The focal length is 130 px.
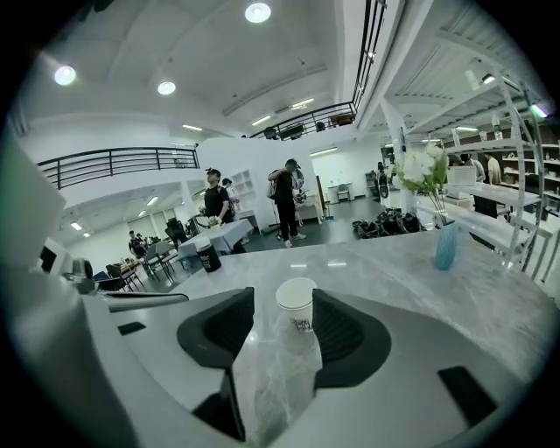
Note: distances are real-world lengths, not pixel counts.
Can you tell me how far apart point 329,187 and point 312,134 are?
204.1 cm

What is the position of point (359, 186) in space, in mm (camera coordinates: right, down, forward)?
(2914, -1517, 4558)

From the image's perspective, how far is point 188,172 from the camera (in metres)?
3.650

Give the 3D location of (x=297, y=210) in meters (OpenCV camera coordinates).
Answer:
(0.359, -0.412, 3.411)

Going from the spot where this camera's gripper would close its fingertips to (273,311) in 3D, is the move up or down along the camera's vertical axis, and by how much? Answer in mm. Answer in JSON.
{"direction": "down", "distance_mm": 149}

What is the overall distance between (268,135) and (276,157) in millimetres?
2249

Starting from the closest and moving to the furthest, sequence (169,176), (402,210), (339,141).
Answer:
1. (402,210)
2. (169,176)
3. (339,141)

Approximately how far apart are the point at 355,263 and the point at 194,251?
1.514m

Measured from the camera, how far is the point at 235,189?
146.84 inches

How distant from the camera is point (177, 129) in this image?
351.0 cm

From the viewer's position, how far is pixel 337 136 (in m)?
3.820

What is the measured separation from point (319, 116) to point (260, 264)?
5742 millimetres

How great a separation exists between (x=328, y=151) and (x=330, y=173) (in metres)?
0.854

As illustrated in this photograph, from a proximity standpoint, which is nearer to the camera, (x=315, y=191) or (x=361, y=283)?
(x=361, y=283)

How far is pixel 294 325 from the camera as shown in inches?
8.30

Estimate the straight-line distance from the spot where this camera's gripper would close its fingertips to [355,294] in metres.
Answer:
0.255

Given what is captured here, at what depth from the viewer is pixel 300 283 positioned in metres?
0.228

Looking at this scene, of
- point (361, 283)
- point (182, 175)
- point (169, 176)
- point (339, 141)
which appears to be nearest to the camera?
point (361, 283)

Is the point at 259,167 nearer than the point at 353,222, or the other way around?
the point at 353,222

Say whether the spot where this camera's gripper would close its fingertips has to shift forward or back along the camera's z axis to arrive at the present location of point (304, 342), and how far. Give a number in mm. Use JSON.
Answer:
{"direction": "forward", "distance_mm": 84}

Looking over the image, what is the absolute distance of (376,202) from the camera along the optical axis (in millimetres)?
3697

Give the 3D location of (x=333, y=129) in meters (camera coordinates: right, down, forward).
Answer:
(1.728, -3.303, 3.772)

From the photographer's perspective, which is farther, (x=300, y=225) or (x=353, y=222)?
(x=300, y=225)

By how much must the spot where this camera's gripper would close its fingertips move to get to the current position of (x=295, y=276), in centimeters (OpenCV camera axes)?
(4.4, 10.3, 28.3)

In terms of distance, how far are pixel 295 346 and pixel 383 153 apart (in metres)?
6.083

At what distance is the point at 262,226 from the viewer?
372.9 cm

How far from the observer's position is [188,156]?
3.720 metres
